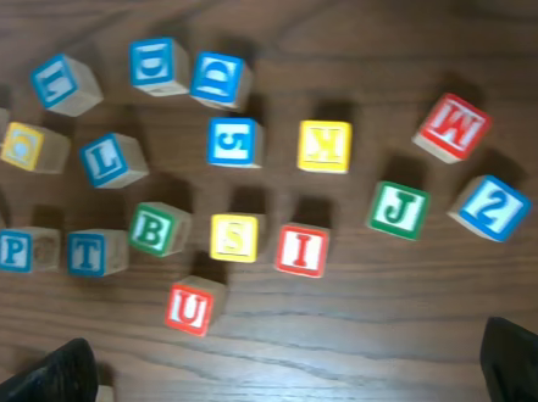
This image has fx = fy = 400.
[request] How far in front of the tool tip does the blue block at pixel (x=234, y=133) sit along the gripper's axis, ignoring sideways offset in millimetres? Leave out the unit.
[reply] 185
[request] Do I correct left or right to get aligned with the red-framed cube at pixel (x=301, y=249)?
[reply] right
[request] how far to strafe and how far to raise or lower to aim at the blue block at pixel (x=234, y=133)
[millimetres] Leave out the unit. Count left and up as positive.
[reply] (28, 14)
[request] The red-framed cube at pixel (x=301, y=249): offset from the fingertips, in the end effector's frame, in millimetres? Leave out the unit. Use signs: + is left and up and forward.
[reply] (-16, -52, 150)
